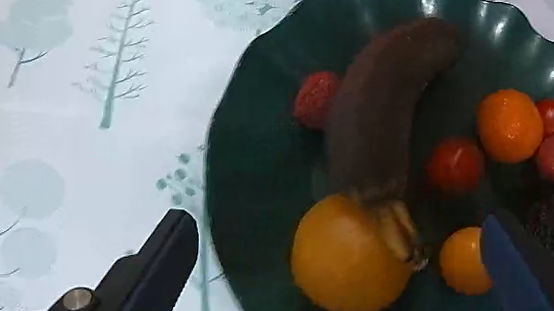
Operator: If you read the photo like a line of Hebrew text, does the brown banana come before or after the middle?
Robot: before
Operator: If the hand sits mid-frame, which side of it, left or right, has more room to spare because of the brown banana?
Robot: left
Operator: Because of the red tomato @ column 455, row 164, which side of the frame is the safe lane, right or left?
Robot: left
